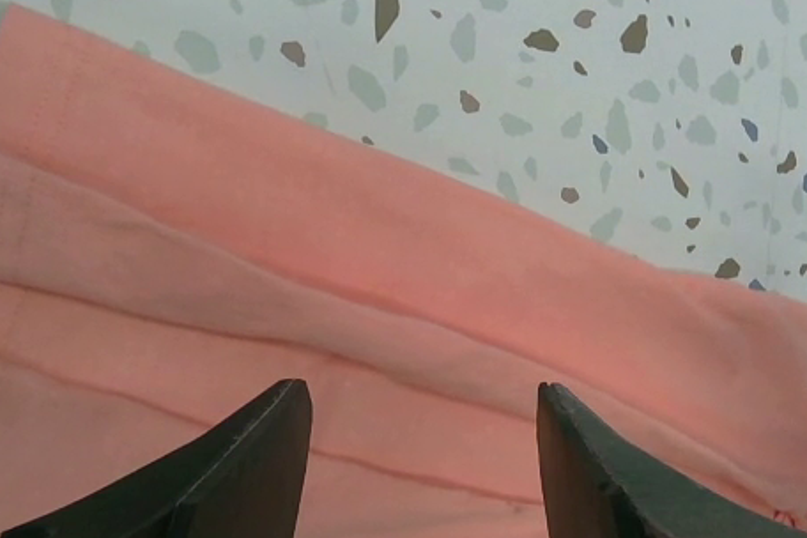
Looking down the gripper's axis, the fingertips are behind the pink cloth seen at (151, 246) by 88mm.
The pink cloth seen at (151, 246) lies to the gripper's left.
